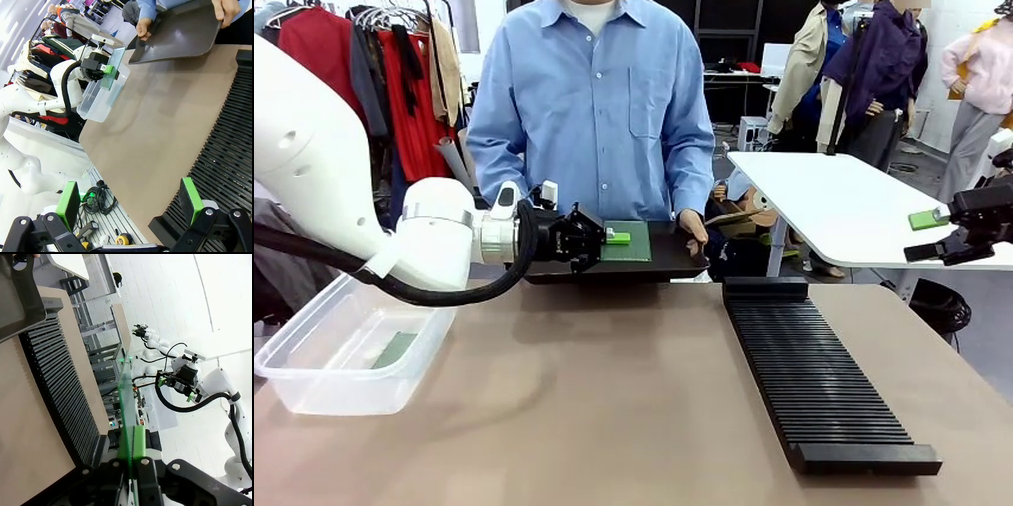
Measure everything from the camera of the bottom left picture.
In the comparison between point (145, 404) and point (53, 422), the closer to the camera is point (53, 422).
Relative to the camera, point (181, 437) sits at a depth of 4.05 m.
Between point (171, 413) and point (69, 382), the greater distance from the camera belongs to point (171, 413).
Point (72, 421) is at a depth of 0.47 m.
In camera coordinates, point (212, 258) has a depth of 3.29 m.
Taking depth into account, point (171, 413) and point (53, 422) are 2.20 m apart.
